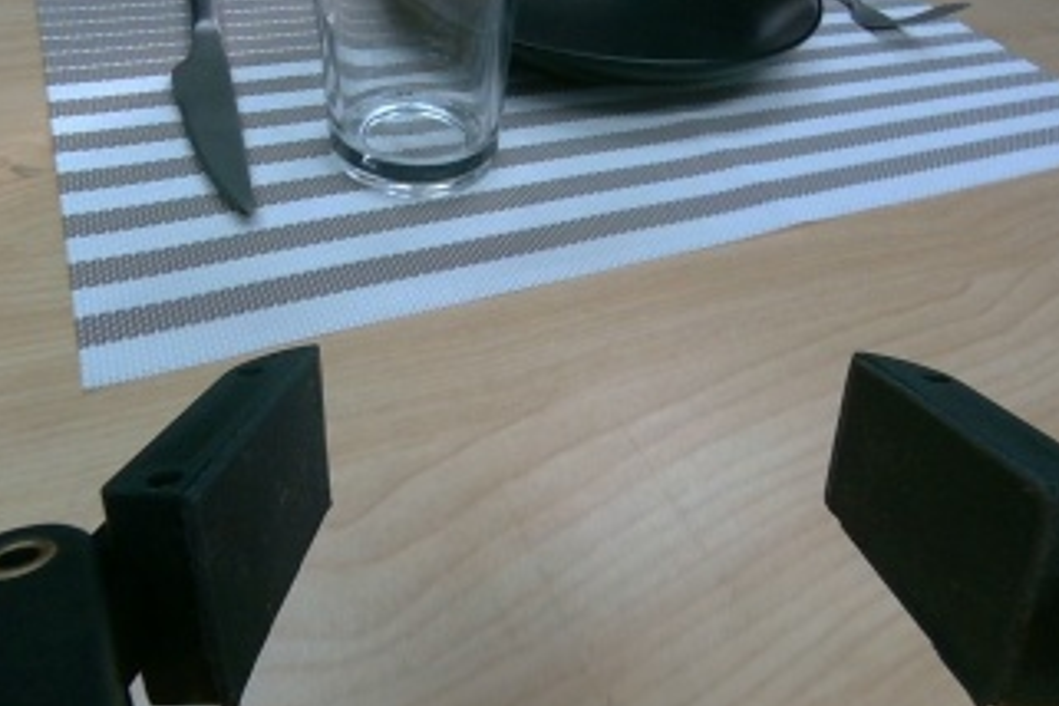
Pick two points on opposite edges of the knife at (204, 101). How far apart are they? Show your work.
Actual span ~ 2.0 cm
Endpoints: (174, 108), (232, 95)
Apparent span = sqrt((232 - 174)**2 + (108 - 95)**2) = 59 px
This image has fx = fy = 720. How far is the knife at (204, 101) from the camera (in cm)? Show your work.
Depth = focal length * actual span / apparent span = 720 * 2.0 / 59 = 24.4 cm
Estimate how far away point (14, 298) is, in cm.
19.1
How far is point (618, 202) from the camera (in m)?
0.248
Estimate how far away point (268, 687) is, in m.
0.135
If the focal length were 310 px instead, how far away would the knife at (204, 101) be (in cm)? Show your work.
Depth = focal length * actual span / apparent span = 310 * 2.0 / 59 = 10.5 cm
